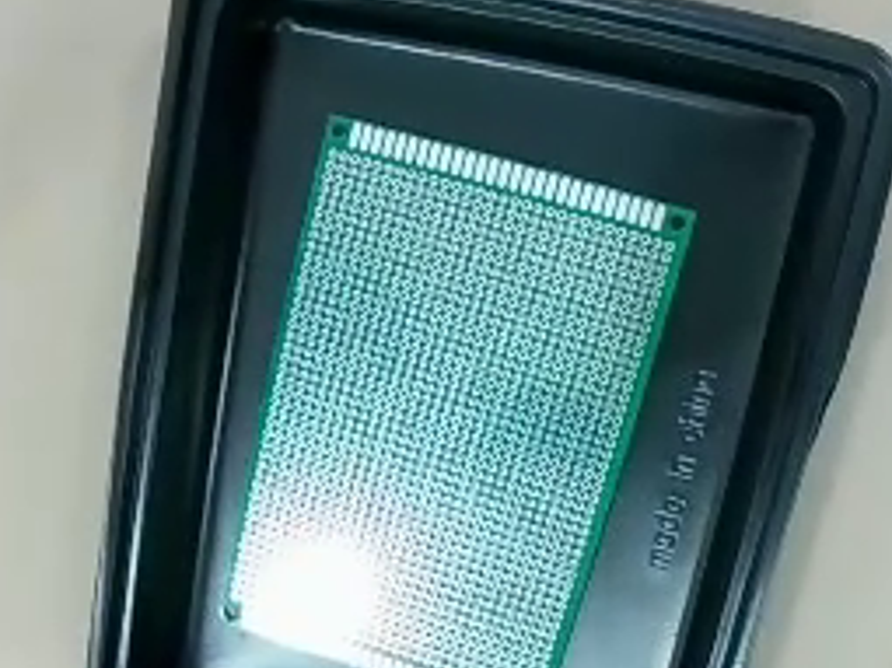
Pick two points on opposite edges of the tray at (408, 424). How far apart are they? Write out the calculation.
Actual span ≈ 13.3 cm
Endpoints: (126, 366), (787, 502)
Span in pixels = √((787 − 126)² + (502 − 366)²) = 675 px
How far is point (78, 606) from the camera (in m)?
0.299
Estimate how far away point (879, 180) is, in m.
0.212
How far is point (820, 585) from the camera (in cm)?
26.1
